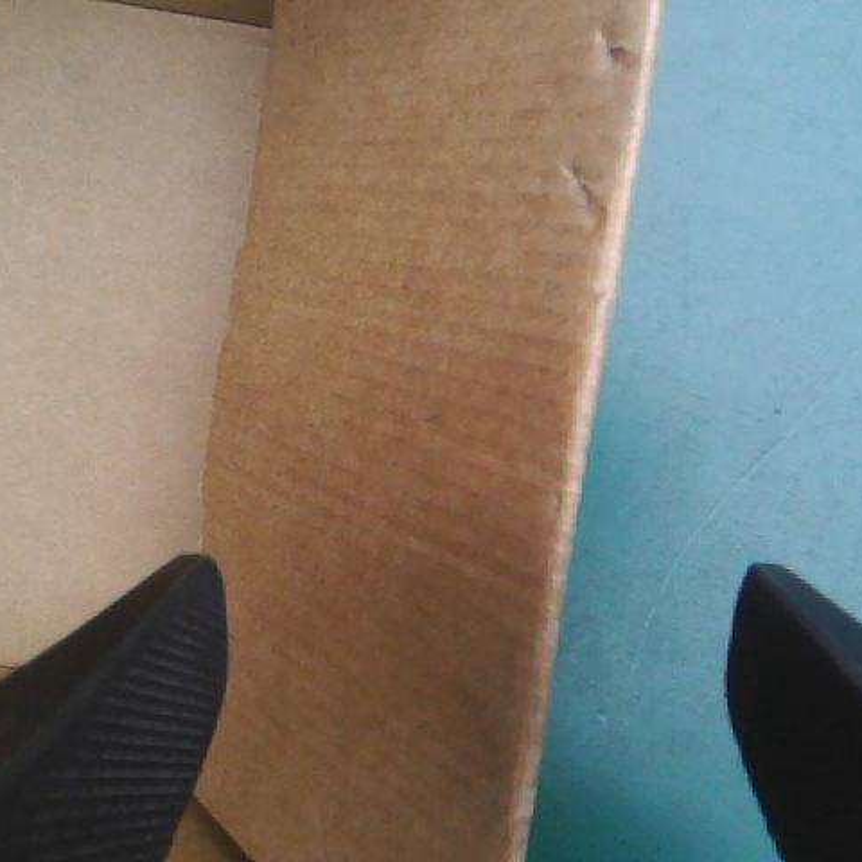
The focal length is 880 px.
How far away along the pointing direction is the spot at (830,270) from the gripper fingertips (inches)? 5.0
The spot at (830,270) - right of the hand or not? Yes.
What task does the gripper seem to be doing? It seems to be lining up to grip or move the cardboard flap between its open jaws.
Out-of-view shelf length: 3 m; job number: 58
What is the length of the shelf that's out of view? 3 m
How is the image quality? Slightly soft and grainy, but evenly lit
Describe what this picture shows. A close view of a brown cardboard flap, apparently part of an open box, over a blue-green surface, with two black ribbed gripper fingers at the lower edges.
